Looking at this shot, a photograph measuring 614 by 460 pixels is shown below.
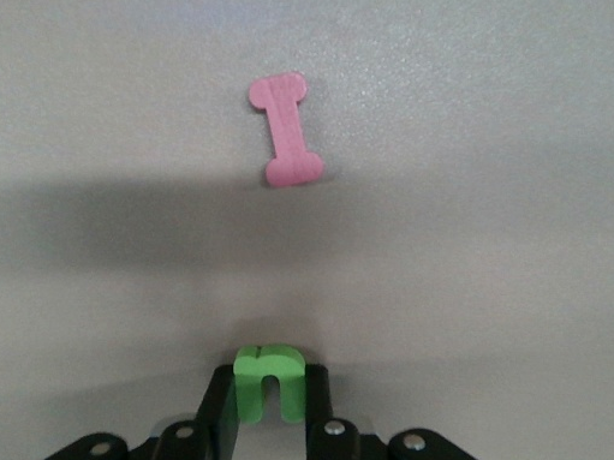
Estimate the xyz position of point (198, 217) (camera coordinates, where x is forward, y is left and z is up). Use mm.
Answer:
(146, 34, 4)

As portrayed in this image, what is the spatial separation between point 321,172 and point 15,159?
0.308ft

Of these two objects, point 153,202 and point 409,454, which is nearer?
point 409,454

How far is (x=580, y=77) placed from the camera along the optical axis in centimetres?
14.4

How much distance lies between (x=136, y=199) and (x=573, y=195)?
140mm

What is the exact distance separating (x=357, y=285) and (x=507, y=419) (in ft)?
0.241

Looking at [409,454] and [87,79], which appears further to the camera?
[87,79]

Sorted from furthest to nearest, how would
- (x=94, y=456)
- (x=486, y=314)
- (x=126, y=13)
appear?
(x=486, y=314) > (x=126, y=13) > (x=94, y=456)

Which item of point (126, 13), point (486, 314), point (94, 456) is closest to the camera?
point (94, 456)

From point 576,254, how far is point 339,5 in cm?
11.0

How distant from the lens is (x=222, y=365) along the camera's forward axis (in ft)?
0.509

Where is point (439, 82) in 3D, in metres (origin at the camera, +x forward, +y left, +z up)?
(0.142, -0.040, 0.045)

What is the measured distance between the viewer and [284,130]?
0.136 metres

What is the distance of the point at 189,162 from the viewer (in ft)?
0.469

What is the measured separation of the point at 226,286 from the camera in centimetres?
15.0

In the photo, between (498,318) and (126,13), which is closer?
(126,13)

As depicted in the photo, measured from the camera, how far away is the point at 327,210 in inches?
5.81

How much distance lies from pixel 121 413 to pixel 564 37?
0.613 ft

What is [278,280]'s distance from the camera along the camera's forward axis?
0.495ft

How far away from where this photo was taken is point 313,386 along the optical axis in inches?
5.68

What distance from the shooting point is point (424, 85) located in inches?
5.59

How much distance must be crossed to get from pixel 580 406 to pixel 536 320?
3.8 cm

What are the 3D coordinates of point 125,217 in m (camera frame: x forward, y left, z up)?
(0.145, 0.057, 0.004)
